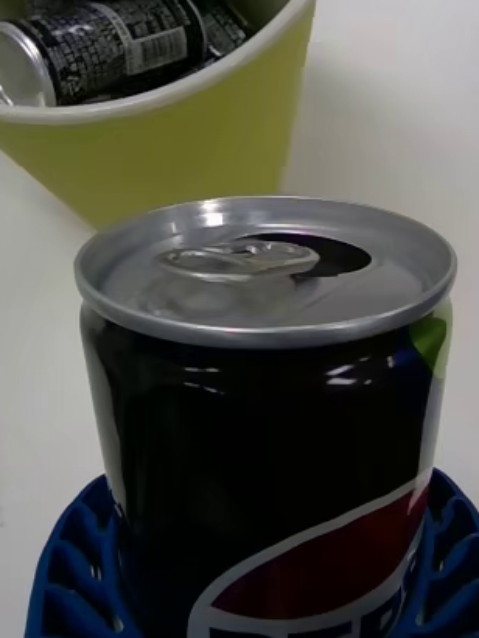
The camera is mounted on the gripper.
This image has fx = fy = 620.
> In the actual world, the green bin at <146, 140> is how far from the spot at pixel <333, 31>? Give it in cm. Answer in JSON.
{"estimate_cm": 29.0}
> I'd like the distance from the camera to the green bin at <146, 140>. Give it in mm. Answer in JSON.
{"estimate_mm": 240}
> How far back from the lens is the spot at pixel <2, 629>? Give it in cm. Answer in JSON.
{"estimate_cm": 37.1}
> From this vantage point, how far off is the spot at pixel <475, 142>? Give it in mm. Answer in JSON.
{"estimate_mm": 429}
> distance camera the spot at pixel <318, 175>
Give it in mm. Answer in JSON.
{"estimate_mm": 434}
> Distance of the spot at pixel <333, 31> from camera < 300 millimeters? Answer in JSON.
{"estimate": false}
